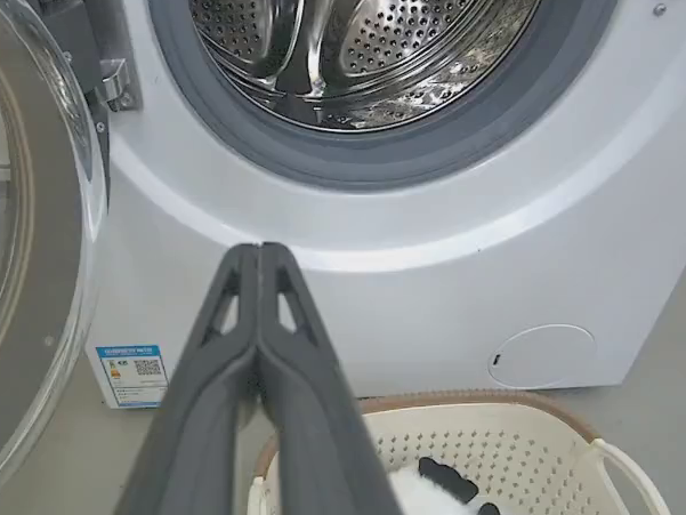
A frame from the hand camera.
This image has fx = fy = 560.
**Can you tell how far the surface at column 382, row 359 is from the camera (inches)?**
24.7in.

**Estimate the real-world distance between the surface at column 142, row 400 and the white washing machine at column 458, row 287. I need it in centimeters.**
38.0cm.

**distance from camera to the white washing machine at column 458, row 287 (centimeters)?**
56.6cm.

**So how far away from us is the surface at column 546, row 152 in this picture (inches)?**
19.6in.

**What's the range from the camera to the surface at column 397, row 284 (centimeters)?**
55.5cm.

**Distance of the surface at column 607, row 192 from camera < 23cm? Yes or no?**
No.

